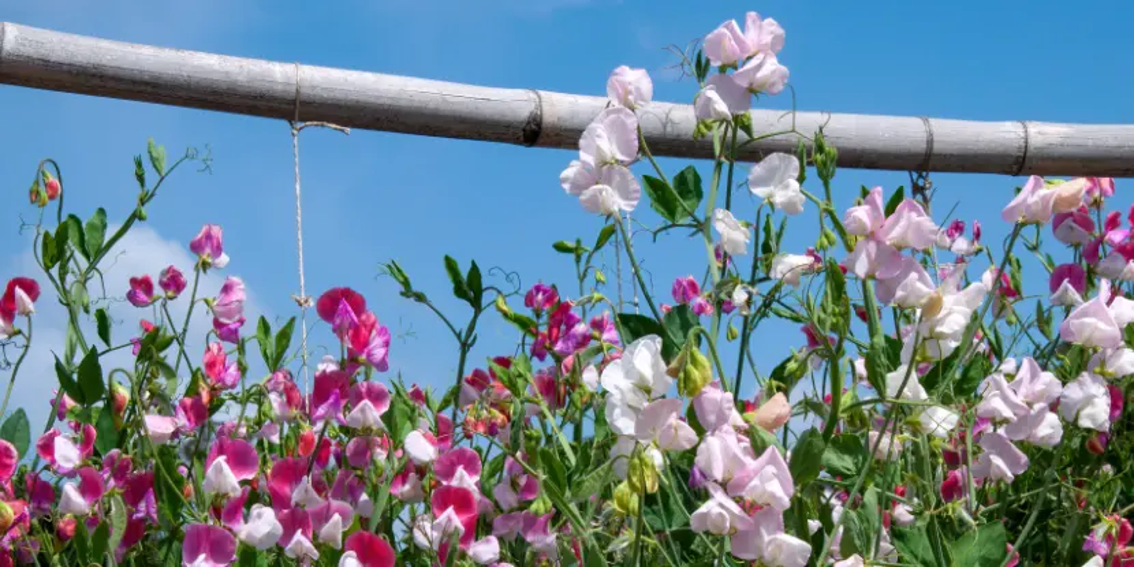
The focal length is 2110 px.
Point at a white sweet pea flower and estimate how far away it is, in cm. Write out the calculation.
Location: (634, 383)
Opposite edges: (614, 429), (656, 335)
Size in the image = √((656 − 614)² + (429 − 335)²) = 103 px
Physical size ≈ 5.0 cm
Distance = focal length × physical size / size in the image = 2110 × 5.0 / 103 = 102.4 cm
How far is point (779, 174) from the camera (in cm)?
113.5
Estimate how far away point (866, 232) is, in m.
1.07
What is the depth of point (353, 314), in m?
1.15
